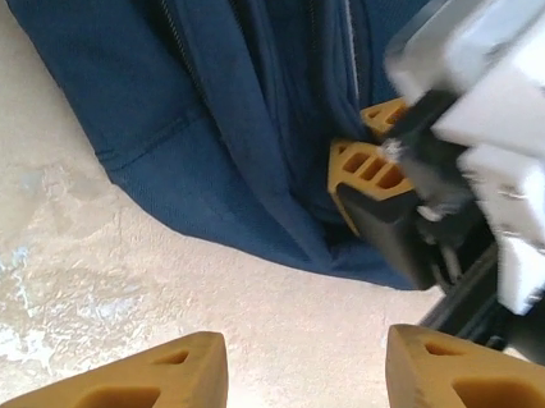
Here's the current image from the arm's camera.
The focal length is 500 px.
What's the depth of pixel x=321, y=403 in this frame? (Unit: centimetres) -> Roughly 27.3 centimetres
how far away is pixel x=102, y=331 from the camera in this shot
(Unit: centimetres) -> Roughly 21.3 centimetres
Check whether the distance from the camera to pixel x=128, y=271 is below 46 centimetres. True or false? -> True
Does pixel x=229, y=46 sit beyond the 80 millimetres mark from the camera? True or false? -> True
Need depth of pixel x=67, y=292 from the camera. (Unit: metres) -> Roughly 0.206 metres
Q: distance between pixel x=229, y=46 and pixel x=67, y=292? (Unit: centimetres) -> Roughly 11.7 centimetres
